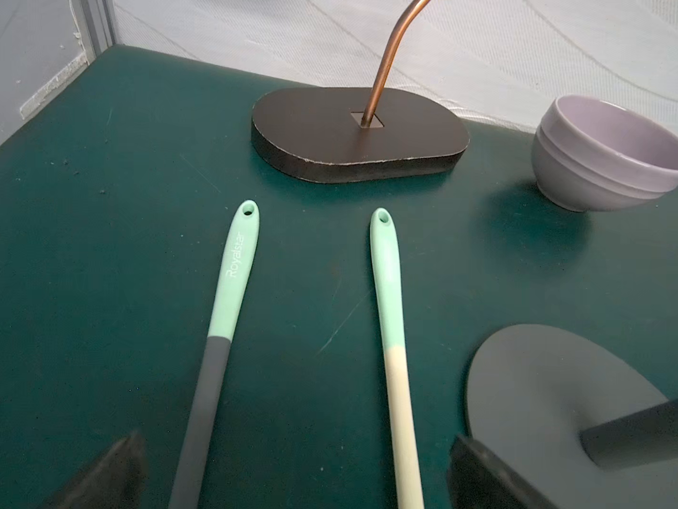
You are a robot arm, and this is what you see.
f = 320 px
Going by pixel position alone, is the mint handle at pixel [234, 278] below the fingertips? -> No
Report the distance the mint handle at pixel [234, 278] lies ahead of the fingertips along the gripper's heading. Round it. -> 4in
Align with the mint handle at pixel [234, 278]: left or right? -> Left
